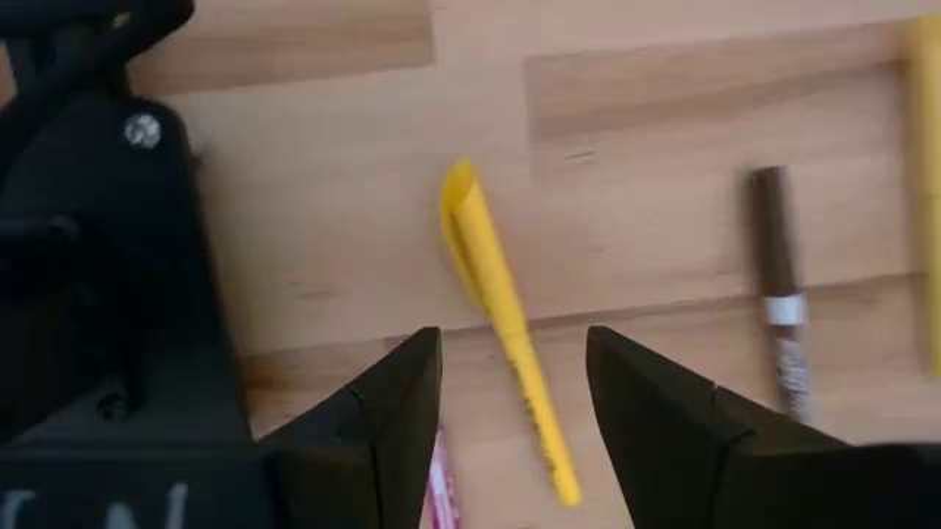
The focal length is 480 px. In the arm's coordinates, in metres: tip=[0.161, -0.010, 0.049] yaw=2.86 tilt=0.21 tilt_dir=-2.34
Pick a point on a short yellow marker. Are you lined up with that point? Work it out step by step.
Short yellow marker: at (493, 294)
Where the gripper would land: (486, 295)
Gap right in the image ≈ 0.003 m
Gap up in the image ≈ 0.001 m
Image right, in the arm's axes = (cos(yaw), sin(yaw)) = (cos(2.86), sin(2.86)) = (-0.961, 0.278)
Image up, in the arm's axes = (-sin(yaw), cos(yaw)) = (-0.278, -0.961)
Move = gap right × image right + gap up × image up = 0.003 × (-0.961, 0.278) + 0.001 × (-0.278, -0.961) = (-0.003, 0.000) m
Goal = tip + move = (0.161, -0.010) + (-0.003, 0.000) = (0.158, -0.010) m
Length of the move = √((-0.003)² + 0.000²) = 0.003 m
Lined up (within 0.02 m)? 0.003 < 0.02, so yes
